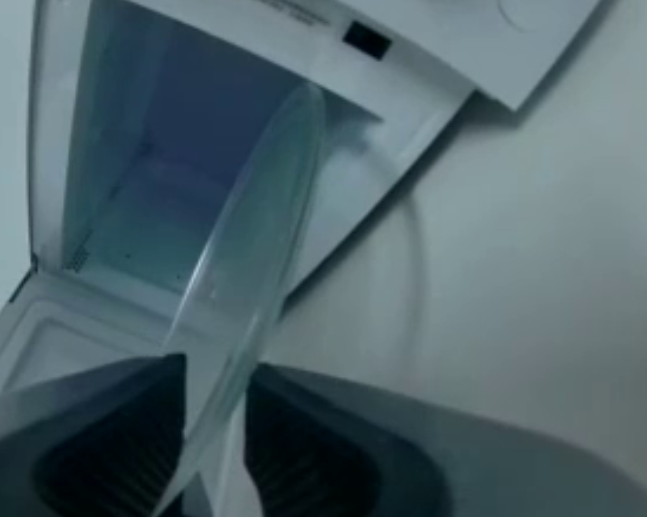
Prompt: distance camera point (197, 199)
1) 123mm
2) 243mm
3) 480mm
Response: 3

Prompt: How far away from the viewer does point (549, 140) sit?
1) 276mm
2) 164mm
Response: 2

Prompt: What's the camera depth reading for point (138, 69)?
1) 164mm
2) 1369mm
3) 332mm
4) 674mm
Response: 3

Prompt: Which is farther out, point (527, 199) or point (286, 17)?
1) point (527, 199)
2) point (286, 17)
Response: 1

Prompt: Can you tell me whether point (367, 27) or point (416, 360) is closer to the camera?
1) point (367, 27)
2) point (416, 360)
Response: 1

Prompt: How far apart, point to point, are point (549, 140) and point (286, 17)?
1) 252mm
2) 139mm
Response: 2

